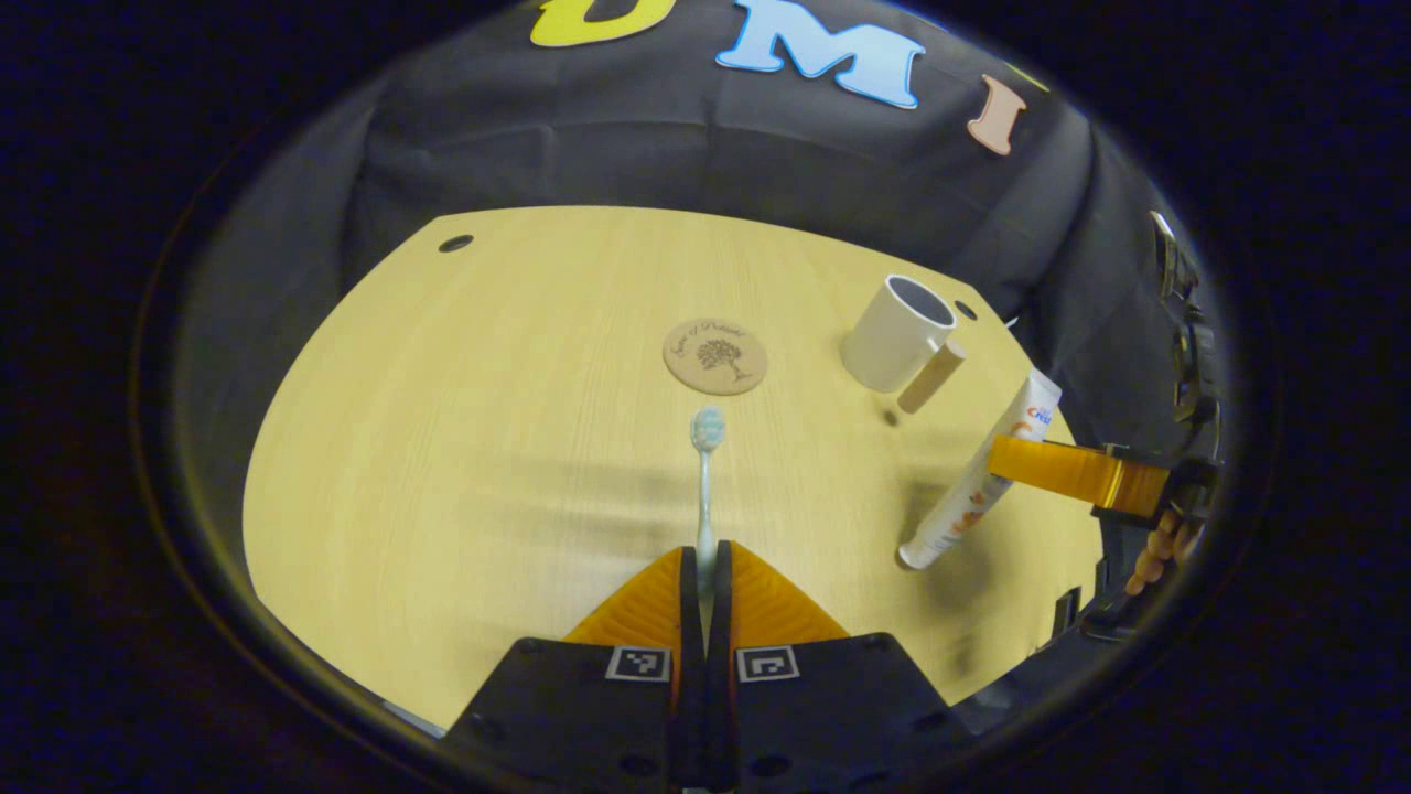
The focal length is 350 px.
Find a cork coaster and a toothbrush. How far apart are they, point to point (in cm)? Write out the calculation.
Cork coaster: at (712, 351), depth ≈ 34.4 cm
Toothbrush: at (708, 422), depth ≈ 18.1 cm
Difference in the image plane ≈ 7.0 cm
Depth difference = 34.4 - 18.1 = 16.3 cm
Distance = √(difference in the image plane² + depth difference²) = √(7.0² + 16.3²) = 17.7 cm
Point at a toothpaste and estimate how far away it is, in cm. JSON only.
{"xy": [977, 489], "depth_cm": 17.2}
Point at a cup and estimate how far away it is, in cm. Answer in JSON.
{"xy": [898, 334], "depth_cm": 29.5}
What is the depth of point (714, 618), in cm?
8.6
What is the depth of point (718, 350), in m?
0.346
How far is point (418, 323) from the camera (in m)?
0.311
